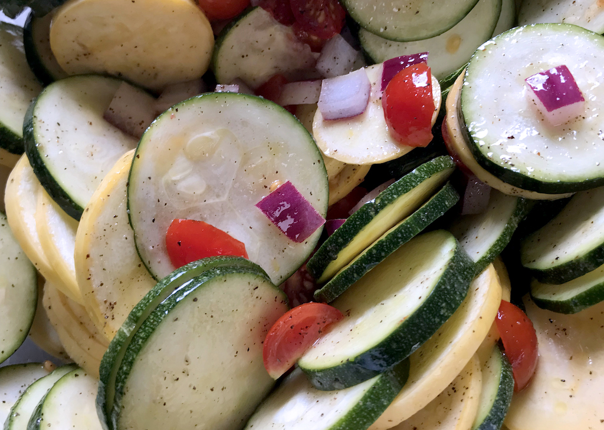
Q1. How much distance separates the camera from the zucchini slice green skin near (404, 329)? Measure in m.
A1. 0.132 m

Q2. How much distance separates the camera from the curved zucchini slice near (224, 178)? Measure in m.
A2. 0.157 m

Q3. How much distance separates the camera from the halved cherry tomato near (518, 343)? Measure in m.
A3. 0.151 m

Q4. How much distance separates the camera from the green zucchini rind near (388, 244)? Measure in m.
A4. 0.140 m

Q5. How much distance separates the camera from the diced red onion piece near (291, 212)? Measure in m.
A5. 0.155 m

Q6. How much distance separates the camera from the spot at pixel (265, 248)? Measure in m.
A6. 0.158 m

